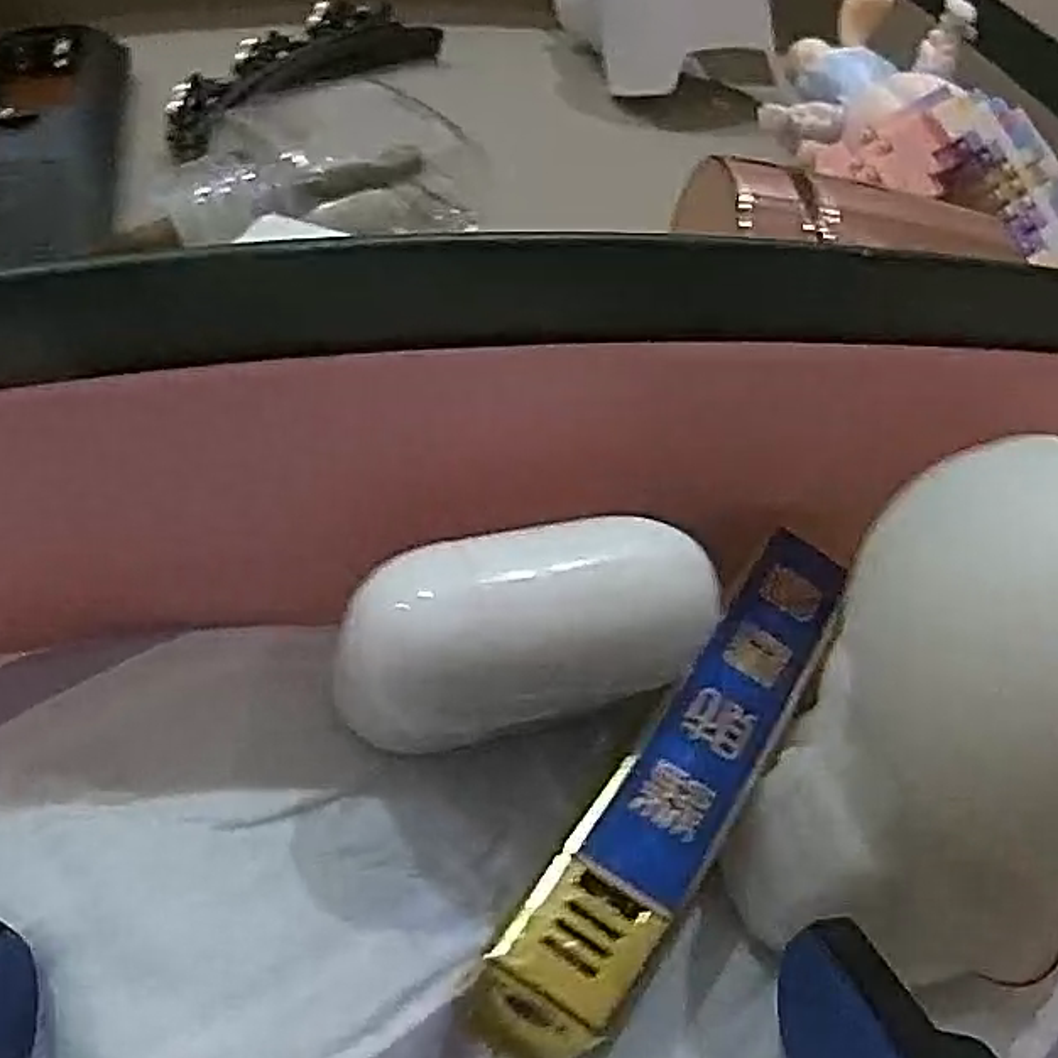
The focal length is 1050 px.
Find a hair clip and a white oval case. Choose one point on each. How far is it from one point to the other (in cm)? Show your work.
Hair clip: pixel (288, 54), depth ≈ 22.0 cm
White oval case: pixel (524, 632), depth ≈ 11.0 cm
Difference in the image plane ≈ 14.6 cm
Depth difference = 22.0 - 11.0 = 11.0 cm
Total distance = √(difference in the image plane² + depth difference²) = √(14.6² + 11.0²) = 18.3 cm
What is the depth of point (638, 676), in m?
0.117
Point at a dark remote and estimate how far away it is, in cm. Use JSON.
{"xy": [16, 146], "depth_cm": 18.5}
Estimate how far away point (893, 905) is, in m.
0.100
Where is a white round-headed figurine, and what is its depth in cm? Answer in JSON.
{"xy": [1013, 702], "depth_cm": 7.9}
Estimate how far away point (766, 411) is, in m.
0.122
